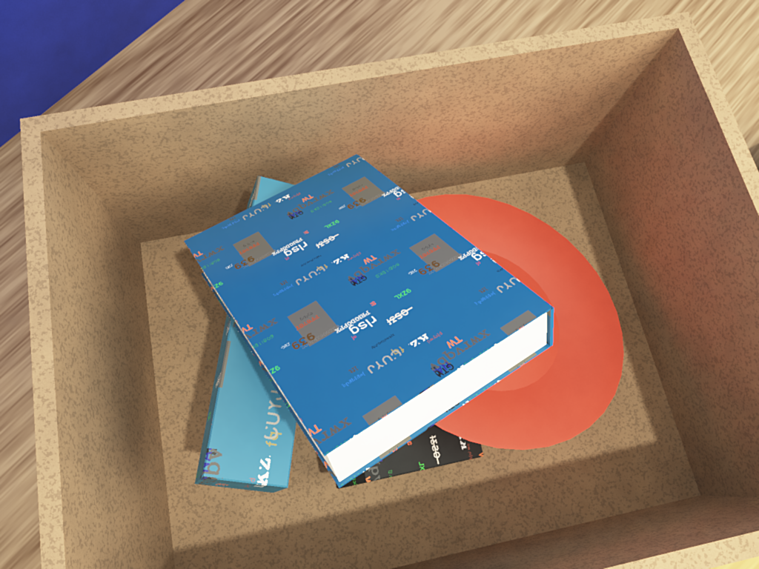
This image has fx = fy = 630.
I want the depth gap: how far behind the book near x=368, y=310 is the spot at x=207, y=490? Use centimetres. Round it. 15 cm.
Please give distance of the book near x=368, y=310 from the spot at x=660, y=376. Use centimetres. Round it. 29 cm.
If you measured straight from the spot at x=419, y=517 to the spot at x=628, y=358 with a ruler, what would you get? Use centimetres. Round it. 20 cm.
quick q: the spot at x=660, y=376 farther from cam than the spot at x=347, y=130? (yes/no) Yes.
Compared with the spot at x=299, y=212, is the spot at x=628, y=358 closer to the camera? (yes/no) No.
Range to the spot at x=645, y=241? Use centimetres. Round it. 47 cm.
